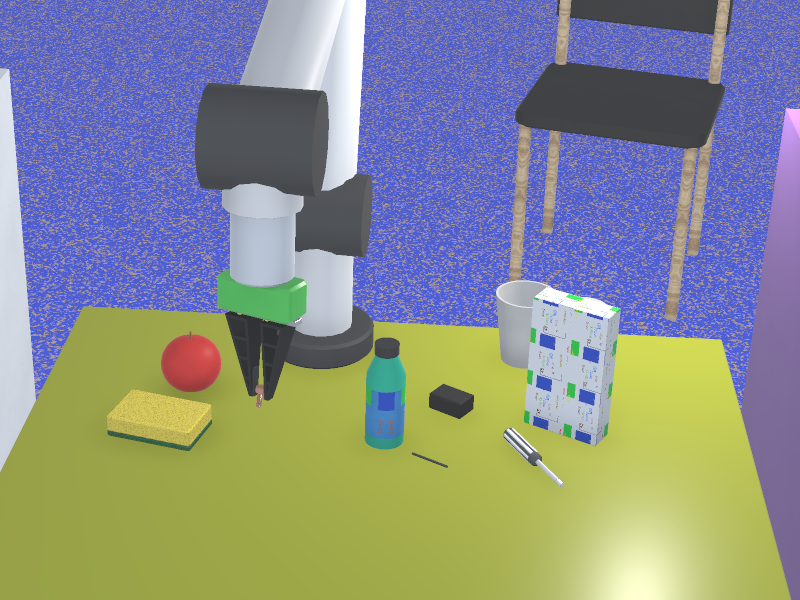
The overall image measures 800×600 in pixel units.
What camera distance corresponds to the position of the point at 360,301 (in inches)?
150.52

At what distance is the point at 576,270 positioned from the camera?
4013 millimetres

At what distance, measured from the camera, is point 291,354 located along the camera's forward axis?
2.125 m

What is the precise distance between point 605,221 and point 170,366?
7.965ft

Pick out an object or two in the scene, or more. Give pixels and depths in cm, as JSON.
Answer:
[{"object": "box", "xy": [571, 365], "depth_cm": 195.1}, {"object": "screwdriver", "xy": [528, 452], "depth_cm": 193.3}]

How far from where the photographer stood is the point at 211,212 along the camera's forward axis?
13.974 feet

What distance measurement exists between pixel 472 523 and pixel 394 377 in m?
0.206

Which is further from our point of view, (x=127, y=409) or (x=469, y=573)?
(x=127, y=409)

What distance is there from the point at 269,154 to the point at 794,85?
405.0 centimetres

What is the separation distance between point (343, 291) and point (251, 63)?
0.494 metres

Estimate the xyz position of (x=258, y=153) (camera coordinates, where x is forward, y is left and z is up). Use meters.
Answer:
(1.591, 0.140, 0.145)

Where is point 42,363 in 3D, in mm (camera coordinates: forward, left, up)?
(3508, 778, -138)

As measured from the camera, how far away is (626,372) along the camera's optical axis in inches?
84.51

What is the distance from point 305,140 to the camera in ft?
5.193

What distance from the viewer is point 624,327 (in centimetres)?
374.7

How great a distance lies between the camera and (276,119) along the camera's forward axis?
1.589 m

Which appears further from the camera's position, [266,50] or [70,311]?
[70,311]

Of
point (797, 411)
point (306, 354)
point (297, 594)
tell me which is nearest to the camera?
point (297, 594)
